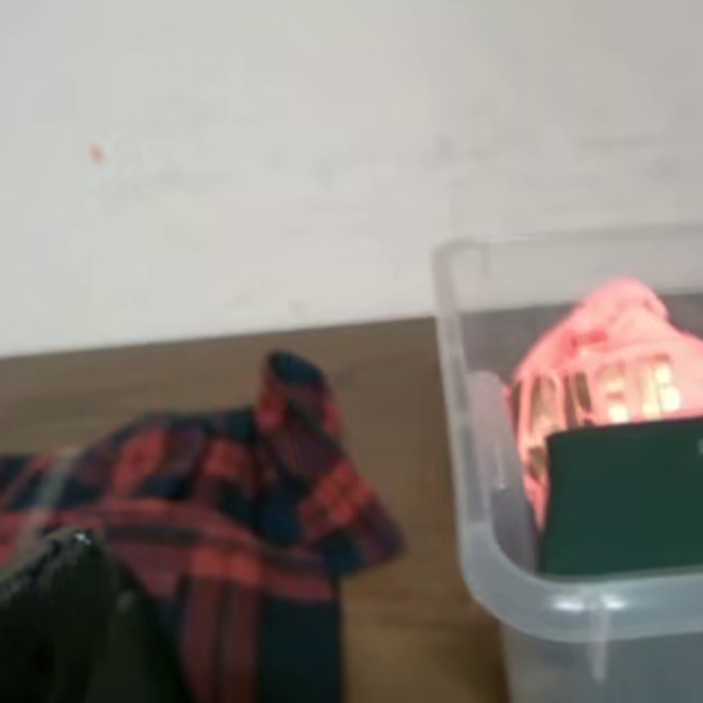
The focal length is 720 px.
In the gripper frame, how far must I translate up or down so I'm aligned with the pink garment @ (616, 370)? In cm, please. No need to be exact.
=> down 12
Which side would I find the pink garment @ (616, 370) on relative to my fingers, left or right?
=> right
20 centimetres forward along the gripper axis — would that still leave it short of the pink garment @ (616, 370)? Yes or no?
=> yes
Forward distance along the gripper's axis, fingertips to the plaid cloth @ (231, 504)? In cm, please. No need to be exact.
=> 20
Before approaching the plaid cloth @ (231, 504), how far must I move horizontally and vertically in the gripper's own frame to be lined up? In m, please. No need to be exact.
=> left 0.10, down 0.17
